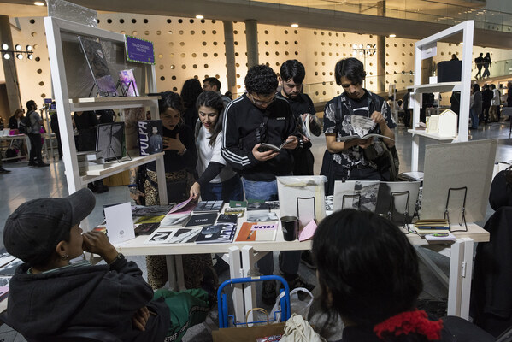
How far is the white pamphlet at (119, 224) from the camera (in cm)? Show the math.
Edges: (116, 204), (123, 242)
Real size ≈ 20.2 cm
Size in pixels = √((123 − 116)² + (242 − 204)²) = 39 px
Focal length ≈ 360 px
Depth = focal length × real size ÷ size in pixels = 360 × 20.2 ÷ 39 = 186.5 cm
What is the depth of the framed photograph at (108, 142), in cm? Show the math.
Edges: (110, 123), (110, 161)
Real size ≈ 22.6 cm
Size in pixels = 161 − 123 = 38 px
Depth = focal length × real size ÷ size in pixels = 360 × 22.6 ÷ 38 = 214.1 cm
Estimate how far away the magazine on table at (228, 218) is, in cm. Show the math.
Edges: (217, 218), (237, 219)
Real size ≈ 12.3 cm
Size in pixels = √((237 − 217)² + (219 − 218)²) = 20 px
Depth = focal length × real size ÷ size in pixels = 360 × 12.3 ÷ 20 = 221.4 cm
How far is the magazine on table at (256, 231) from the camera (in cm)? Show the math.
Edges: (237, 232), (277, 231)
Real size ≈ 21.6 cm
Size in pixels = √((277 − 237)² + (232 − 231)²) = 40 px
Depth = focal length × real size ÷ size in pixels = 360 × 21.6 ÷ 40 = 194.4 cm
